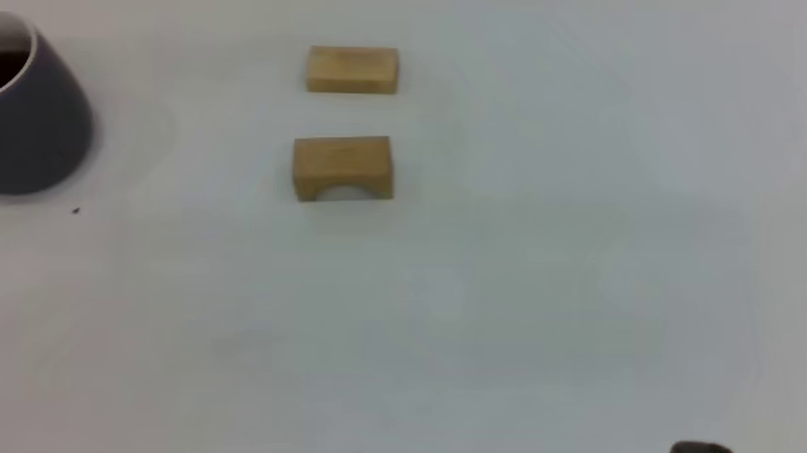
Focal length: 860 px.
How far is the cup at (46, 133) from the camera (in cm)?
53.5
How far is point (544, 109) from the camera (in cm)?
57.0
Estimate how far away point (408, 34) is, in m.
0.60
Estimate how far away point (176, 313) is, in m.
0.51
